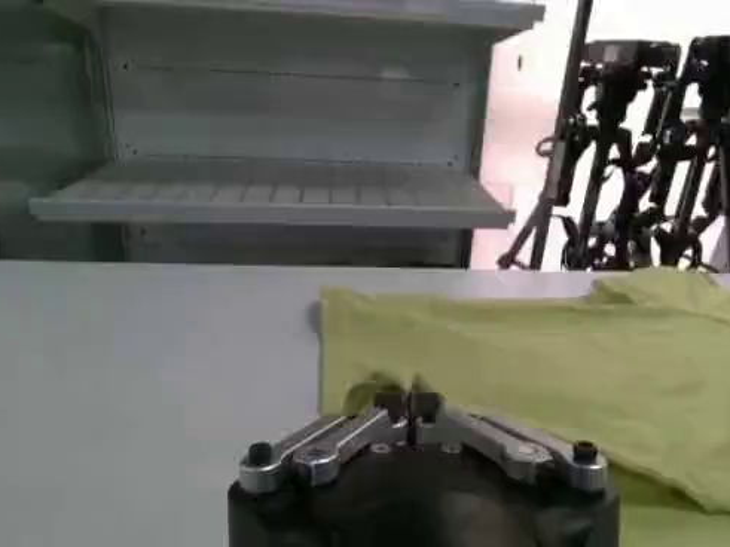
Prompt: How far is the spot at (8, 363) from the spot at (458, 140)?
A: 29.2 in
B: 43.4 in
Response: B

Prompt: Quick one: depth of the spot at (97, 177)?
A: 85.6 in
B: 41.5 in
Response: B

Prompt: Is the spot at (213, 378) in excess of 7 in from the lens?
A: Yes
B: No
Response: A

Prompt: The spot at (51, 486) or the spot at (391, 235), which one's closer?
A: the spot at (391, 235)
B: the spot at (51, 486)
Response: B

Prompt: Tell me the distance between the spot at (97, 177) and the spot at (391, 235).
A: 17.0 in
B: 27.3 in
Response: B

